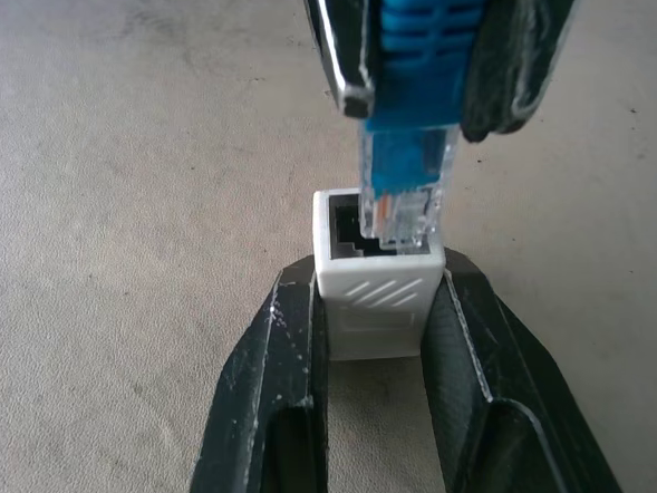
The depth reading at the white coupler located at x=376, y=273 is 7.2 cm.
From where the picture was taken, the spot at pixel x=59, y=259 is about 10.1 cm away.
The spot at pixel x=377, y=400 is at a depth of 8.4 cm.
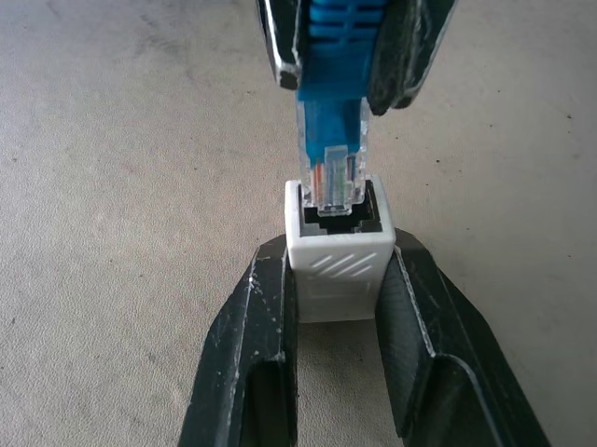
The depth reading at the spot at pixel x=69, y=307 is 9.2 cm.
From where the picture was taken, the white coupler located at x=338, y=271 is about 7.9 cm away.
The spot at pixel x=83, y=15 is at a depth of 15.1 cm.
